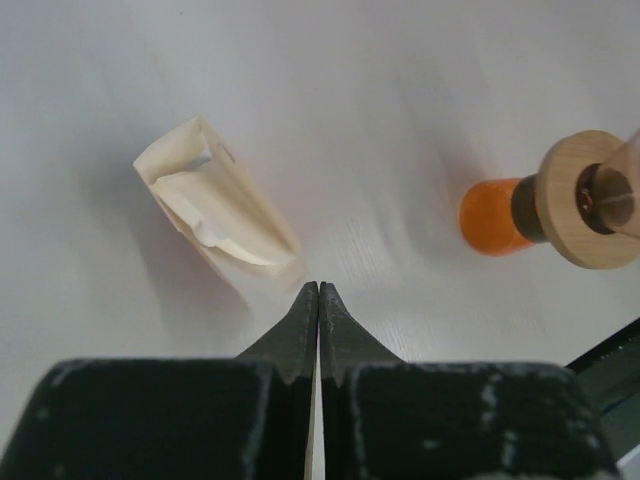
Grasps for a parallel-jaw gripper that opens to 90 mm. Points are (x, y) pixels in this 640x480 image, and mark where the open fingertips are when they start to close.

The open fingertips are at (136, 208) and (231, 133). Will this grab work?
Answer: Yes

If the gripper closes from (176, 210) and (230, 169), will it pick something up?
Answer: No

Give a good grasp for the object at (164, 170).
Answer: [[155, 223], [249, 162]]

